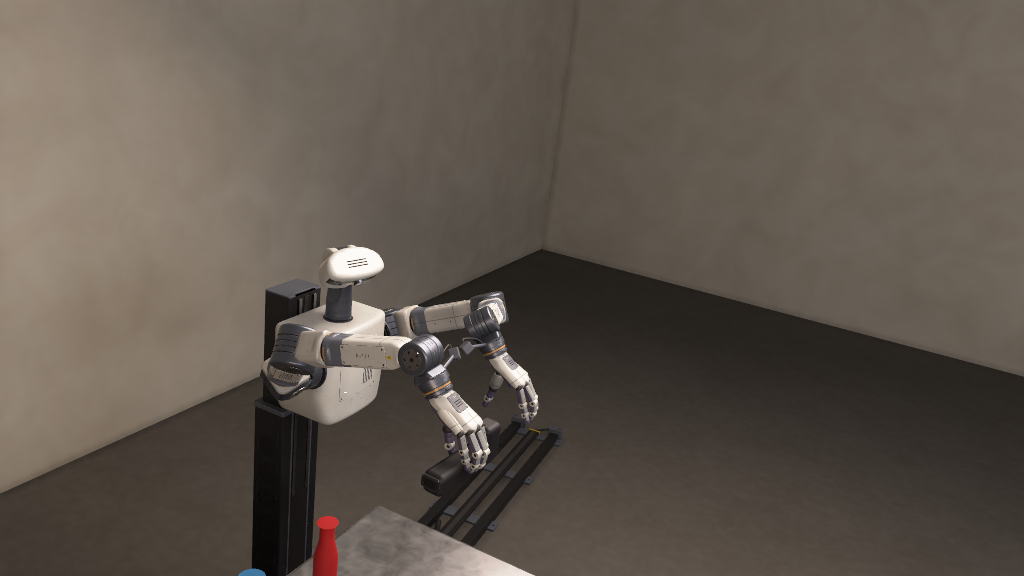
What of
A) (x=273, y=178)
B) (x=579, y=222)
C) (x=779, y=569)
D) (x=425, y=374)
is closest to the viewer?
(x=425, y=374)

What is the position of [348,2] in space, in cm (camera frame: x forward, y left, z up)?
(430.4, 87.1, 152.1)

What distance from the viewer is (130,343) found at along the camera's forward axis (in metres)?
3.612

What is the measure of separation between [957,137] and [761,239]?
1.556 meters

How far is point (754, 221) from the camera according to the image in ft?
21.474

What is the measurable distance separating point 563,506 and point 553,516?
98 millimetres

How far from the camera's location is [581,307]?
241.80 inches

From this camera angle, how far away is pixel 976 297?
5930mm

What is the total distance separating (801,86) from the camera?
6.142 metres

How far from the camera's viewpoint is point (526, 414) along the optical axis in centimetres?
194.0

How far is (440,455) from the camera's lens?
3.910m

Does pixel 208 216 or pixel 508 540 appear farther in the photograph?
pixel 208 216

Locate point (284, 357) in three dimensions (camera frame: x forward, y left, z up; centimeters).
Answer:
(168.2, 47.4, -14.5)

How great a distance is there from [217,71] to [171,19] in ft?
1.075

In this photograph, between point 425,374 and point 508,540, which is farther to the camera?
point 508,540

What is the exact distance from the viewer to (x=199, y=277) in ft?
12.706

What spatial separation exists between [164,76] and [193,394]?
1.562m

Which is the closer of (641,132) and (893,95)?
(893,95)

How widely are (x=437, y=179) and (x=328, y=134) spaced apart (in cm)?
123.8

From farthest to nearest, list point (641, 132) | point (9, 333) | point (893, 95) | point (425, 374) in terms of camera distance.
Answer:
point (641, 132) → point (893, 95) → point (9, 333) → point (425, 374)

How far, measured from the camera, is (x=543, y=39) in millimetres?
6445

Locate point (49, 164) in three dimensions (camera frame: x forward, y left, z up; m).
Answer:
(3.060, 1.752, 0.468)

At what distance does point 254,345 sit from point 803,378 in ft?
11.445
